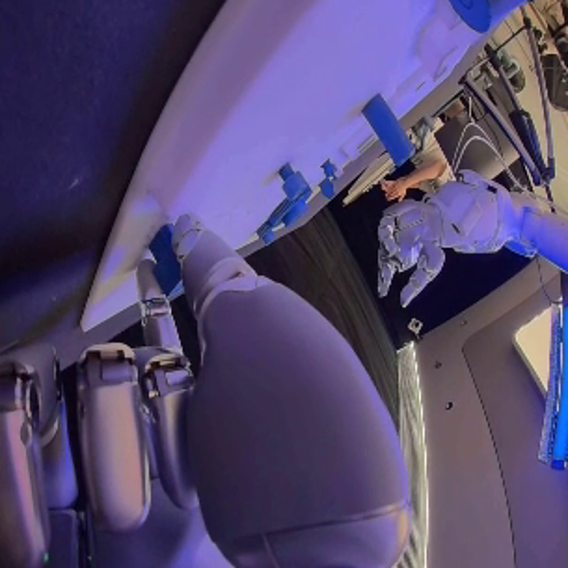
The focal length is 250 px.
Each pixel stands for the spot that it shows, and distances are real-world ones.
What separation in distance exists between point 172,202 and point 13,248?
0.058m

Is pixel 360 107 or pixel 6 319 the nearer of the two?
pixel 6 319

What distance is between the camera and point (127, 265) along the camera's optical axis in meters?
0.122

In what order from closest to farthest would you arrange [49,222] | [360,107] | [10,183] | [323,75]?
1. [10,183]
2. [49,222]
3. [323,75]
4. [360,107]

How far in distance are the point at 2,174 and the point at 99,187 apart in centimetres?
3.7

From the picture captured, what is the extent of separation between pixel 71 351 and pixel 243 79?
0.689ft

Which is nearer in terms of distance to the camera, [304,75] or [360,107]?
[304,75]

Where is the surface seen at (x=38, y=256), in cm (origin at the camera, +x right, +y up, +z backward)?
(-8.9, 1.2, -6.3)

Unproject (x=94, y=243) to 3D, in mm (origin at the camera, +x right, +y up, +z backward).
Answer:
(-83, 17, -90)

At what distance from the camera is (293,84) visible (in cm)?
7.6

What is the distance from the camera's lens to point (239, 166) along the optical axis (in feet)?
0.327

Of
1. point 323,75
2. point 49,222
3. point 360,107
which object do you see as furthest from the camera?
point 360,107

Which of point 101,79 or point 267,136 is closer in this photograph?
point 101,79

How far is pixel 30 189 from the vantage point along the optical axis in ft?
0.146

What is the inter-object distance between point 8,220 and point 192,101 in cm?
6.3

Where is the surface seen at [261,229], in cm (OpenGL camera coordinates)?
(-2.7, 5.4, -31.2)

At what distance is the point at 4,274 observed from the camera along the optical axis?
2.01 inches

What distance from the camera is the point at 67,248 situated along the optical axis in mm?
76

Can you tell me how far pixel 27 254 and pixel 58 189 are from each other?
0.026 metres

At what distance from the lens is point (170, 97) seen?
6.7 cm

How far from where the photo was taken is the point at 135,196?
84 mm

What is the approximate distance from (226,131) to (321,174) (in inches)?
10.59

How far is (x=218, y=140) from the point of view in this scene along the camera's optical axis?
72mm
